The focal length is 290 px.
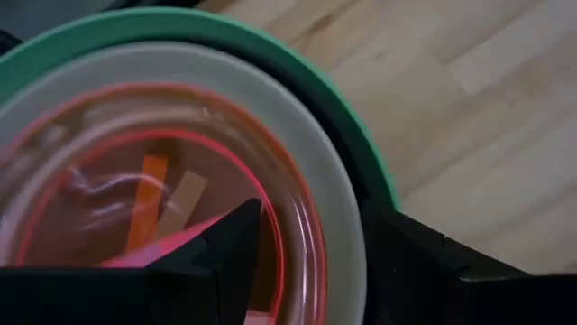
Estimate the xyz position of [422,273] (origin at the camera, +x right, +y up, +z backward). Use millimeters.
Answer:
(31, -25, -69)

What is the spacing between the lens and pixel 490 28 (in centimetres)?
17.0

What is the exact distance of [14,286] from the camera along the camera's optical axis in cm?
3.4

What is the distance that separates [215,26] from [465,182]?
0.153 meters

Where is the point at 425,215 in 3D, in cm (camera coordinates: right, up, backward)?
(7.3, -2.7, -15.7)

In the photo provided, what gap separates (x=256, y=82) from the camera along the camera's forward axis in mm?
134

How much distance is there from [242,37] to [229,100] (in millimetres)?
32

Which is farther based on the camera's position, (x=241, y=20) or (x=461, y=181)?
(x=241, y=20)

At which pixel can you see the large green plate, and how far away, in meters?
[355,143], 0.125 meters

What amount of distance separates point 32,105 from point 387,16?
0.202 meters

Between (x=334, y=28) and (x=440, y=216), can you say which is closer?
(x=440, y=216)

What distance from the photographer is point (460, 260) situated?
6.3cm

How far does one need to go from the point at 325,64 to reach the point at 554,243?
155 millimetres

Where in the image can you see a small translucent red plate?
(180,208)

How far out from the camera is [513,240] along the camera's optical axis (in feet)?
0.490

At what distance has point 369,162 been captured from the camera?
12.2 cm

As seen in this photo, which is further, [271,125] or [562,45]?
[562,45]

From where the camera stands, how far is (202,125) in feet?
0.464

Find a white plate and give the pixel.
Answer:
(338, 244)

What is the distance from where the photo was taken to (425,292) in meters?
0.068
